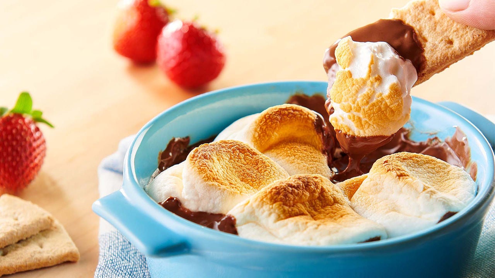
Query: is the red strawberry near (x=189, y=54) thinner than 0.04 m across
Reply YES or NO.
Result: YES
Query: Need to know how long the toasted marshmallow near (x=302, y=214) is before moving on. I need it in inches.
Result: The longest measurement of the toasted marshmallow near (x=302, y=214) is around 1.7 in.
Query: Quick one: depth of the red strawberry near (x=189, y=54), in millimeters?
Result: From the lens, the red strawberry near (x=189, y=54) is about 393 mm away.
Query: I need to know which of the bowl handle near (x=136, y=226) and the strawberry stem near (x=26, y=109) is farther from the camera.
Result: As for the bowl handle near (x=136, y=226) and the strawberry stem near (x=26, y=109), the farther away is the strawberry stem.
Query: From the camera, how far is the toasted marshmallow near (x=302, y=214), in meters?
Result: From where the picture was taken, the toasted marshmallow near (x=302, y=214) is about 0.241 m away.
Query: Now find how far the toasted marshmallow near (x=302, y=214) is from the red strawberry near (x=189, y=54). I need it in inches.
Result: The actual distance between the red strawberry near (x=189, y=54) and the toasted marshmallow near (x=302, y=214) is close to 6.6 in.
